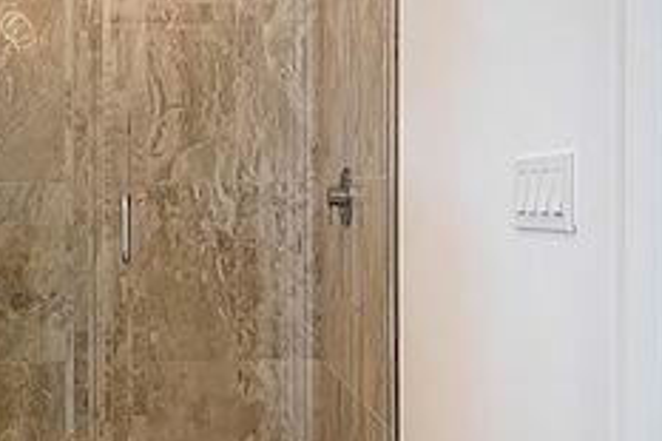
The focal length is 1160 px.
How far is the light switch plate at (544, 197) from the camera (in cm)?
158.0
